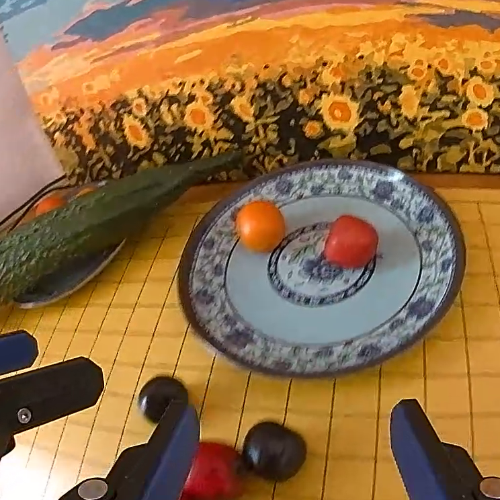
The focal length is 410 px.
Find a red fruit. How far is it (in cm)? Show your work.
Location: (350, 242)
Edges: (345, 269), (358, 217)
Span in the image = sqrt((358 - 345)^2 + (269 - 217)^2) = 54 px
Real span: about 3.1 cm
Depth = focal length * real span / span in the image = 410 * 3.1 / 54 = 23.5 cm
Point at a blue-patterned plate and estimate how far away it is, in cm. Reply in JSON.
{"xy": [404, 335], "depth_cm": 20.7}
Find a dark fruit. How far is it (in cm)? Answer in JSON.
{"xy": [274, 450], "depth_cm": 17.4}
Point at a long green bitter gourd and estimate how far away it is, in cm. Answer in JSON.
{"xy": [61, 240], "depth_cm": 26.0}
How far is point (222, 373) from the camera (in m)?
0.23
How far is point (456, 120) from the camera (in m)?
0.27
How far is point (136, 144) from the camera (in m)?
0.32
